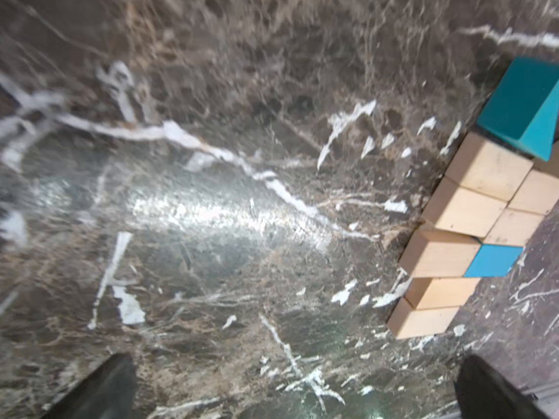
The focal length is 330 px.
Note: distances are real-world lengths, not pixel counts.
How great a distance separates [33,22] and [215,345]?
17.5 centimetres

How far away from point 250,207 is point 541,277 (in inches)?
14.06

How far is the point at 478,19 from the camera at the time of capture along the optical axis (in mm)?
159

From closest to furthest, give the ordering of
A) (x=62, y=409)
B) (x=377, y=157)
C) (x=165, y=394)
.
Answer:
(x=62, y=409) < (x=377, y=157) < (x=165, y=394)

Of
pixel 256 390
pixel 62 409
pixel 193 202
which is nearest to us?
pixel 62 409

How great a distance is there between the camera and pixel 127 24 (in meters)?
0.11

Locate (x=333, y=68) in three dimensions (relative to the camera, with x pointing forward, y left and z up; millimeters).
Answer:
(145, -25, 60)

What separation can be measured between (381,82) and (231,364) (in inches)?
7.37

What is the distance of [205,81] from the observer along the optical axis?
0.425 feet

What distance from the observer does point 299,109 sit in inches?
5.89

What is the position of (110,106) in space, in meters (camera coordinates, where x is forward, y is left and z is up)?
(0.123, 0.062, 0.036)

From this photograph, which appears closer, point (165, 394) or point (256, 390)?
point (165, 394)

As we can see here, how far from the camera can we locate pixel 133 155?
0.443 feet

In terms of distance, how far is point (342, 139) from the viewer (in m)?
0.17

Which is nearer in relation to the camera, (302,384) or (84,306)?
(84,306)

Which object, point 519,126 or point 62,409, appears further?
point 519,126

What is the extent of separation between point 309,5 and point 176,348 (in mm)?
183

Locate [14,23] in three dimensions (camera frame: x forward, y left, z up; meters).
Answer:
(0.102, 0.082, 0.054)

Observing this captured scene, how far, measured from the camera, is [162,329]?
188mm

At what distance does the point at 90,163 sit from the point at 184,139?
1.41 inches

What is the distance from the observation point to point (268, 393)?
0.26m

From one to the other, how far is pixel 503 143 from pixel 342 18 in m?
0.14

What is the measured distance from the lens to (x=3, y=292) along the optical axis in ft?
0.48
